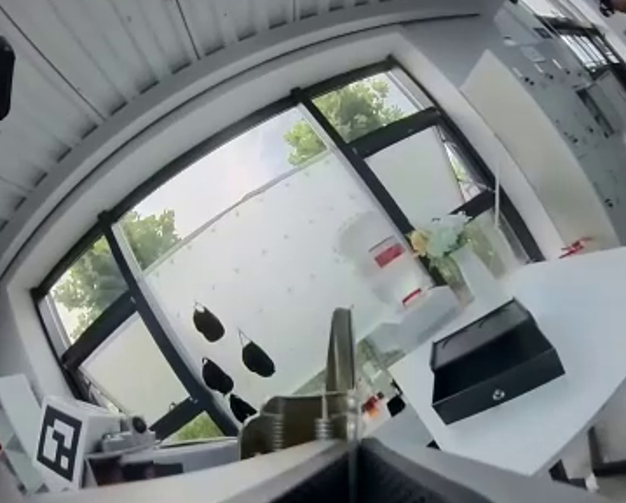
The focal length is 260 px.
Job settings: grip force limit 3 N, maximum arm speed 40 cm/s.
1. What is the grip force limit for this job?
The grip force limit is 3 N.
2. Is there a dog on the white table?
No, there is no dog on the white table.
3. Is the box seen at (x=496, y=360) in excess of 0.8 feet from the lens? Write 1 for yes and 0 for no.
1
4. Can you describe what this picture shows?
A tilted wide-angle view of a bright room shows dark-framed windows with trees outside, several small black items hanging in front of a pale panel, and a white table holding an open black box and flowers, with gripper parts at the bottom.
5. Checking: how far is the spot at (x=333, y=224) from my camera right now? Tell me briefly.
The depth is 6.0 feet.
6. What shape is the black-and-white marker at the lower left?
It is square.
